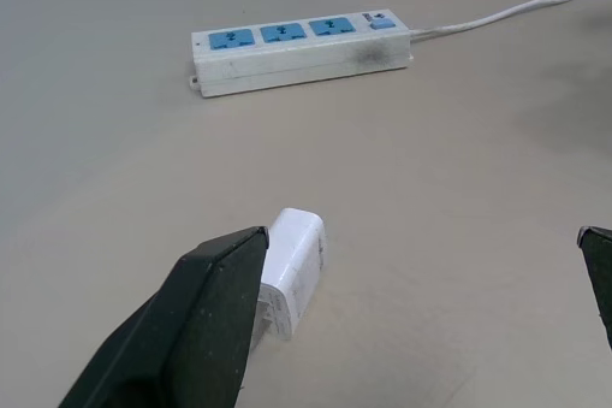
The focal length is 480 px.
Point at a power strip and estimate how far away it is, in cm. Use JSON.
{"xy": [249, 58], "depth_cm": 36.0}
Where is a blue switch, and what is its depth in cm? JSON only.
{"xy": [380, 24], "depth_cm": 39.3}
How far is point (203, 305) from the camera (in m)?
0.069
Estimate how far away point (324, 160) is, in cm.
31.7
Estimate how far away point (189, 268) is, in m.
0.074
